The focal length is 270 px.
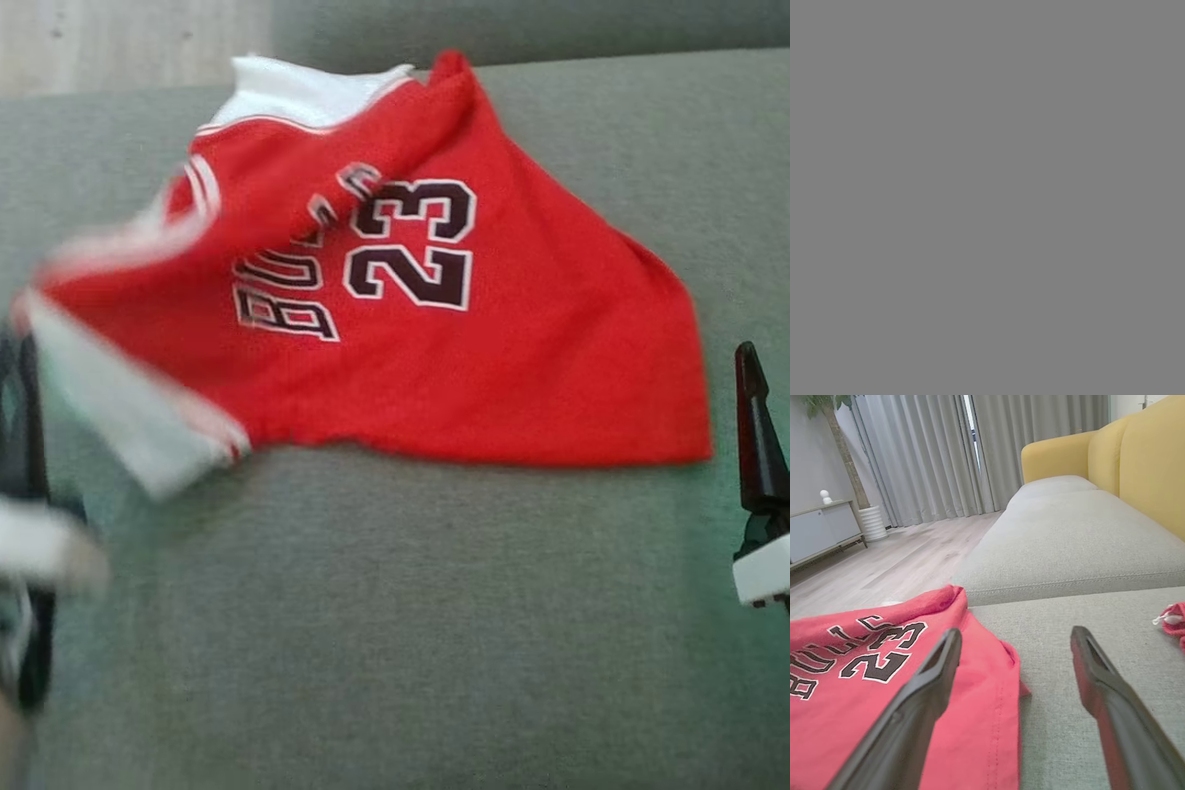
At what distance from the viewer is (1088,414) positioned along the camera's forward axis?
2930 millimetres

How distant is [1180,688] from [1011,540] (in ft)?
1.901

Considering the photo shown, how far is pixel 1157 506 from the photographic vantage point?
2.624 ft

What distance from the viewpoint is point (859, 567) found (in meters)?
2.311

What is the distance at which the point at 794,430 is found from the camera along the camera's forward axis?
106.35 inches

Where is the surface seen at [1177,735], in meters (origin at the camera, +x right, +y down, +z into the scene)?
(0.130, 0.098, 0.164)

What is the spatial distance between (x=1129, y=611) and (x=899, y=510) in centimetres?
389.7

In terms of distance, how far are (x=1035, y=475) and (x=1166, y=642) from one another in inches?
101.40

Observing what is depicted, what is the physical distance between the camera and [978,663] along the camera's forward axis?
248mm

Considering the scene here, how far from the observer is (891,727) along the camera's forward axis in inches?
2.86

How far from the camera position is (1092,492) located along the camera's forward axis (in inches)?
50.12

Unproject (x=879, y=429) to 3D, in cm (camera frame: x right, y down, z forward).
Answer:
(-128.0, -193.7, 345.4)

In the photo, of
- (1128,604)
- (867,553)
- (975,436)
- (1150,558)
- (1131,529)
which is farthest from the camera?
(975,436)

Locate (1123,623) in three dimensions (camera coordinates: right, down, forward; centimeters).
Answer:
(15.8, 3.6, 29.9)

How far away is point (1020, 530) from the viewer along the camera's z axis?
0.805 meters

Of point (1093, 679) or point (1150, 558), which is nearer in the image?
point (1093, 679)

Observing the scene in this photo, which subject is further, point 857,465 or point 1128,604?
point 857,465

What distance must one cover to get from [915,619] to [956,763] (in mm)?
218

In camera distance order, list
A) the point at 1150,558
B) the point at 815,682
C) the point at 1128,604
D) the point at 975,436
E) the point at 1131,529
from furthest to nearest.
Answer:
the point at 975,436 → the point at 1131,529 → the point at 1150,558 → the point at 1128,604 → the point at 815,682

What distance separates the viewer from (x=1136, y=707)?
7.0 centimetres

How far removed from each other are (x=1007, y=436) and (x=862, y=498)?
176.2cm

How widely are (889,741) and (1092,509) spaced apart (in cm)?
98.1

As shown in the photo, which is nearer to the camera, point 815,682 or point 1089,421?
point 815,682
